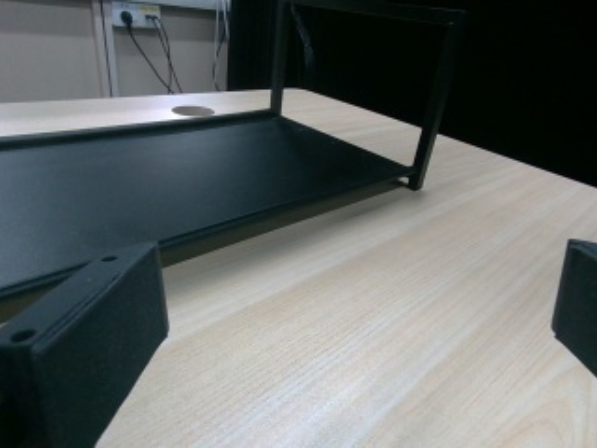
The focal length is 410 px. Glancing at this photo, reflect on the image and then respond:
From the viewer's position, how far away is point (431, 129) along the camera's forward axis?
0.329 metres

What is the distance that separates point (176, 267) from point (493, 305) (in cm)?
17.9

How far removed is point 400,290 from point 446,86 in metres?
0.181

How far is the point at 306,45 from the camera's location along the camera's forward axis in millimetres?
1396

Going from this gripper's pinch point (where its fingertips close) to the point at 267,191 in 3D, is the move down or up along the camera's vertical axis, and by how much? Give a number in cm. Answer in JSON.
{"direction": "up", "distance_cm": 3.1}

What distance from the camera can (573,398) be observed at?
0.557 ft

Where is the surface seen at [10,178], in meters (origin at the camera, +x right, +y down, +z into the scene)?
(-0.193, -0.031, 0.284)

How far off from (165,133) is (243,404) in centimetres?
29.1

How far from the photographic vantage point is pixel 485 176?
39.9 centimetres

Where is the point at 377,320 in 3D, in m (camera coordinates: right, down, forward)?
(0.040, 0.049, 0.203)

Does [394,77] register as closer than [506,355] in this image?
No

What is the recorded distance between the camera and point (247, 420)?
0.495 feet

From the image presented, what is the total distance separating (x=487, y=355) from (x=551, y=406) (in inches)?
1.27

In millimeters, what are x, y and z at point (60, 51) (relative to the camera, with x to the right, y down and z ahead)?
(-773, -563, 1371)

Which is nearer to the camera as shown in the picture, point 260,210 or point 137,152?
point 260,210

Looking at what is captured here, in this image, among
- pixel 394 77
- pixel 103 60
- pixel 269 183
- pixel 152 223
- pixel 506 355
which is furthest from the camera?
pixel 103 60

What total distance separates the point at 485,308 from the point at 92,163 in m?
0.292

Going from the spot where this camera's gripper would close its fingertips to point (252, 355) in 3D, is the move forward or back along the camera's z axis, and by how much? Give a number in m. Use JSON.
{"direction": "forward", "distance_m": 0.065}

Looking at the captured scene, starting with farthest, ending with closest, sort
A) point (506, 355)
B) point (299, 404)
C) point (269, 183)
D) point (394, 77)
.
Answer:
point (394, 77) → point (269, 183) → point (506, 355) → point (299, 404)

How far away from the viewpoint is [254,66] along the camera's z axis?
1.380m

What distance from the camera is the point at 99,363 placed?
0.069 metres

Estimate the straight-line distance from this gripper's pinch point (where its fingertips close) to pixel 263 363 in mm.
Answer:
87

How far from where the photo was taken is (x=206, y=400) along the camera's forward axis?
157mm

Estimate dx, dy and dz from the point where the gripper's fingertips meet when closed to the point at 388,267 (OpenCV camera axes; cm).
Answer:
(3.8, 1.9, 13.2)

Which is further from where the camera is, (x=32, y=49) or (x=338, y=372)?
(x=32, y=49)

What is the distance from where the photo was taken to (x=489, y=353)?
0.189m

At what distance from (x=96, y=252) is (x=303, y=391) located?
0.436 ft
